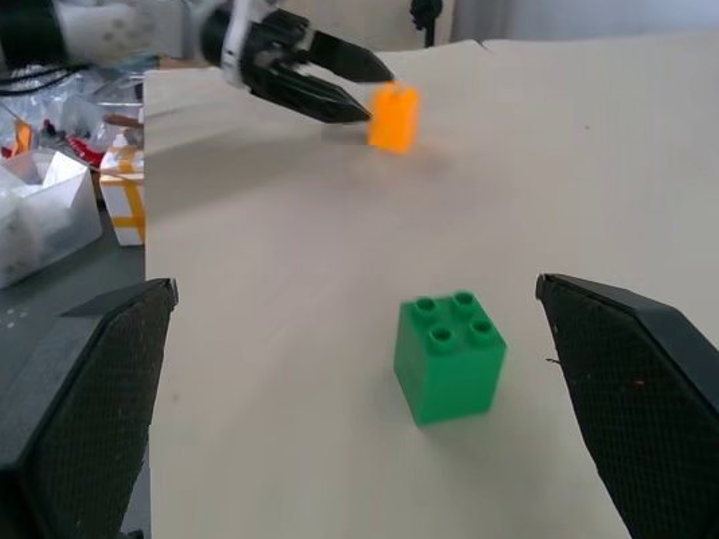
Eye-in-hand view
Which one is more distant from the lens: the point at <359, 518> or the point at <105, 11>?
The point at <105, 11>.
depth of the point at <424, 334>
197 mm.
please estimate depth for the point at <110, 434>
71 mm.
